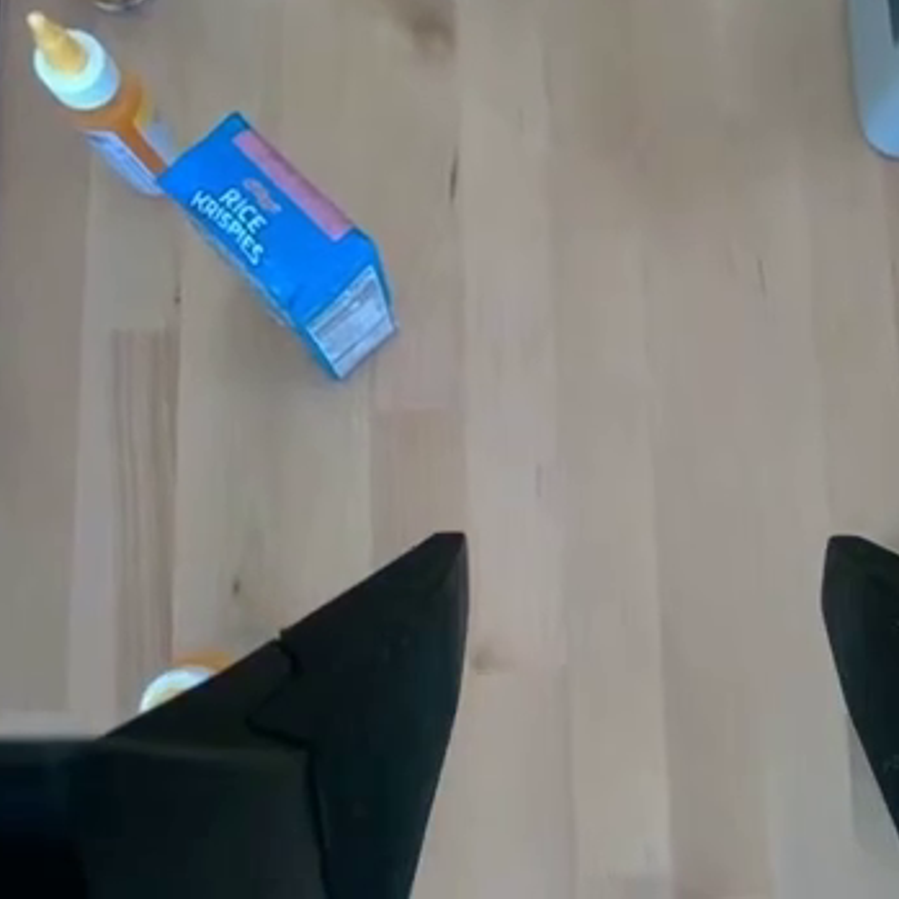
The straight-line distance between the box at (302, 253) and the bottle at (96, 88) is 12.8 cm.
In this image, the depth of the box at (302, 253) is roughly 30.2 cm.
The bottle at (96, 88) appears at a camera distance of 33.8 cm.
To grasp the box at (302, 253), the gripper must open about 4.0 cm.
